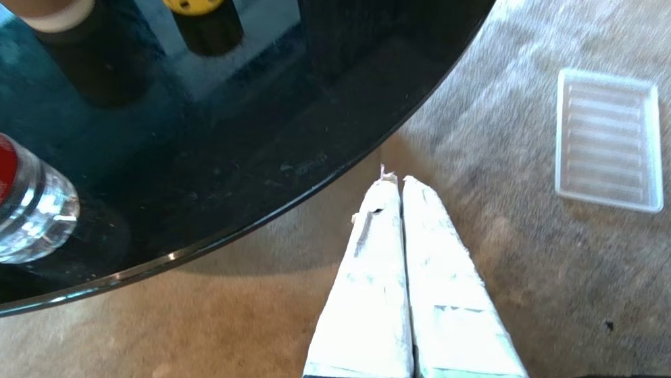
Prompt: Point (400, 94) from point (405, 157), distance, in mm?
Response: 469 mm

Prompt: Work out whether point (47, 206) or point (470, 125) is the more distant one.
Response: point (470, 125)

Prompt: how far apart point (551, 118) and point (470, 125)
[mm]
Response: 153 mm

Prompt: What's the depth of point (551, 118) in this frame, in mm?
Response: 802 mm

